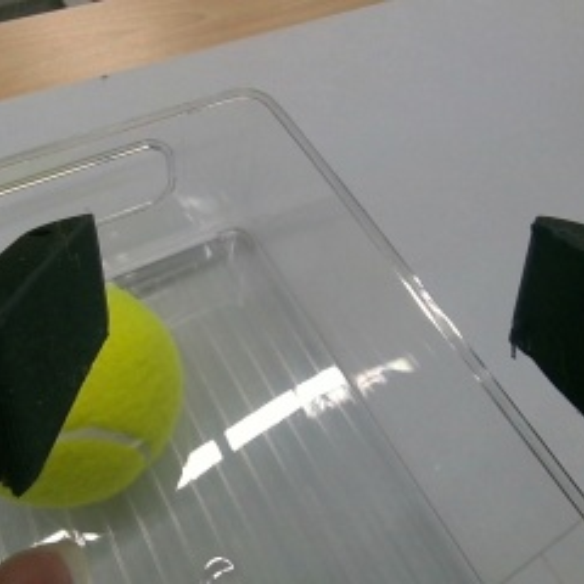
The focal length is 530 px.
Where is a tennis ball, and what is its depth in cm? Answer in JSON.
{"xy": [125, 412], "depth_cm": 15.8}
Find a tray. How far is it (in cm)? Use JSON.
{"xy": [358, 468], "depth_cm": 18.9}
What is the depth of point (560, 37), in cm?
35.6
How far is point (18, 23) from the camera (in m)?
0.344
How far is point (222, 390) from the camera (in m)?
0.202
